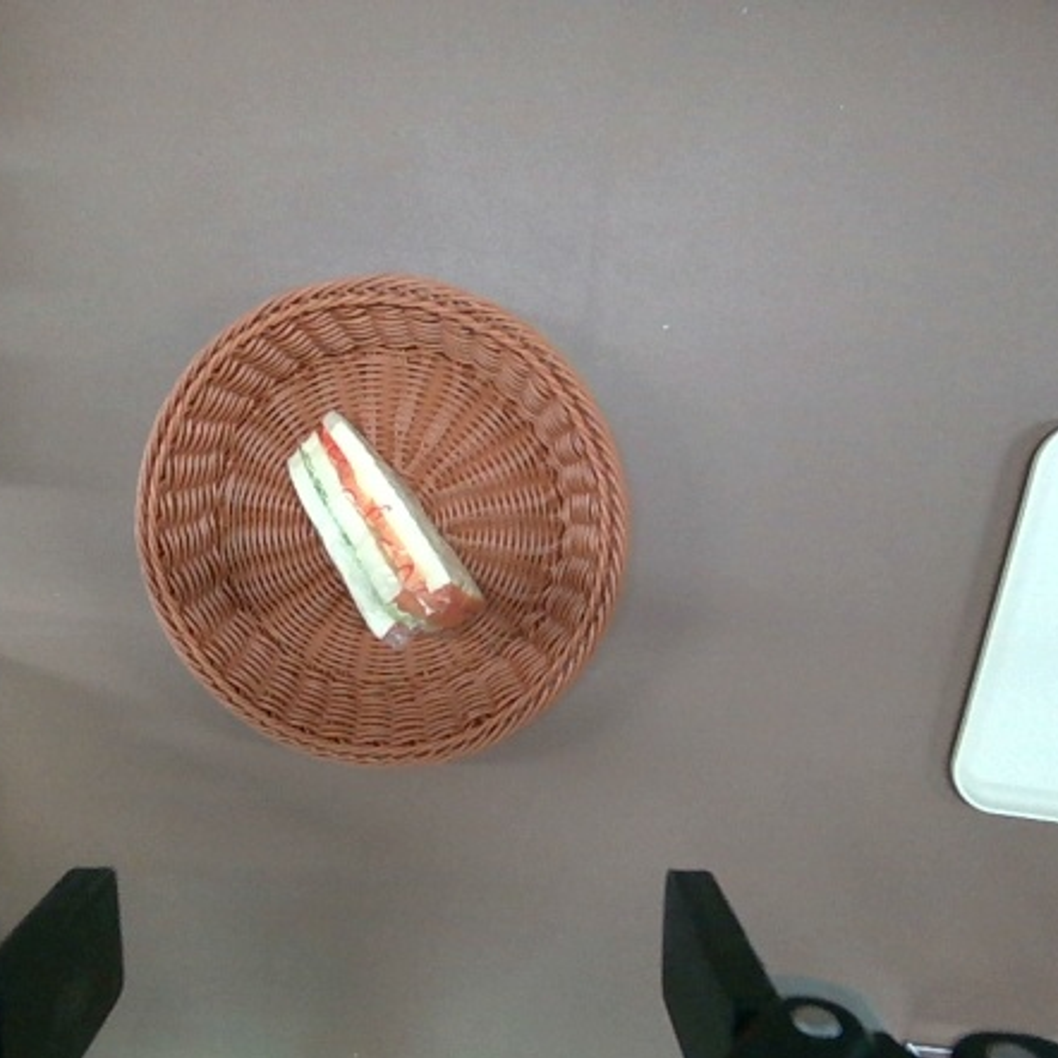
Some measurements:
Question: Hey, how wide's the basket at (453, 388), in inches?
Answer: About 11.4 in across.

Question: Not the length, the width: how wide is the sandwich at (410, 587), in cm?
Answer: It's about 5.7 cm across.

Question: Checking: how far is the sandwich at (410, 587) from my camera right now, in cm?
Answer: Depth: 48.4 cm.

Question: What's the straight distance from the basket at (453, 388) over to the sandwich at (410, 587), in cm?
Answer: Straight line: 15.1 cm.

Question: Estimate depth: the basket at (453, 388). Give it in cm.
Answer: Depth: 57.0 cm.

